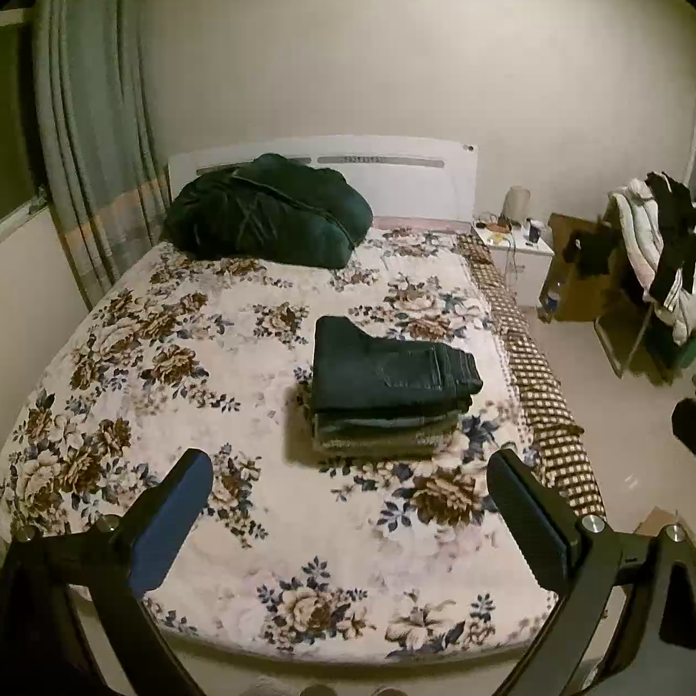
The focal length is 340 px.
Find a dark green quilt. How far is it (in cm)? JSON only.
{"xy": [268, 217], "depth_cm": 132.2}
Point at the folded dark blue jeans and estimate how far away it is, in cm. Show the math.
Position in the image: (390, 372)
Opposite edges: (313, 365), (479, 375)
Size in the image = √((479 − 313)² + (375 − 365)²) = 166 px
True size ≈ 33.5 cm
Distance = focal length × true size ÷ size in the image = 340 × 33.5 ÷ 166 = 68.6 cm
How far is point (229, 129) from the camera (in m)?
1.55
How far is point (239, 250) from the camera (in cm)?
135.0
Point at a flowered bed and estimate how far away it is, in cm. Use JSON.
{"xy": [135, 375], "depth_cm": 87.0}
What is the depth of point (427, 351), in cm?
69.7
